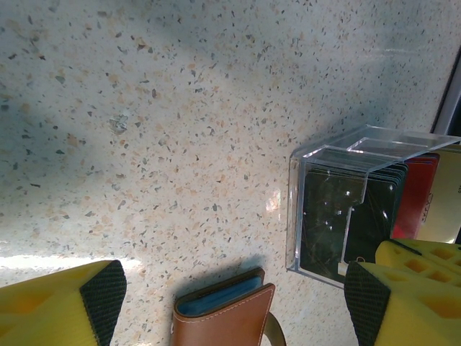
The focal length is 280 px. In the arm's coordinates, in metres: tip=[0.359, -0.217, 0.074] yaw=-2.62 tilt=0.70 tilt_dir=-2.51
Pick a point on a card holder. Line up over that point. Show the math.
Card holder: pixel (225, 313)
Where the gripper would land: (153, 204)
Gap right in the picture ≈ 0.027 m
Gap up in the picture ≈ -0.078 m
Picture right, in the arm's axes = (cos(yaw), sin(yaw)) = (cos(-2.62), sin(-2.62)) = (-0.867, -0.498)
Picture up, in the arm's axes = (-sin(yaw), cos(yaw)) = (0.498, -0.867)
Move = gap right × picture right + gap up × picture up = 0.027 × (-0.867, -0.498) + (-0.078) × (0.498, -0.867) = (-0.062, 0.054) m
Target = tip + move = (0.359, -0.217) + (-0.062, 0.054) = (0.297, -0.163) m
Distance to move = √((-0.062)² + 0.054²) = 0.082 m
Already lined up (within 0.02 m)? 0.082 ≥ 0.02, so no
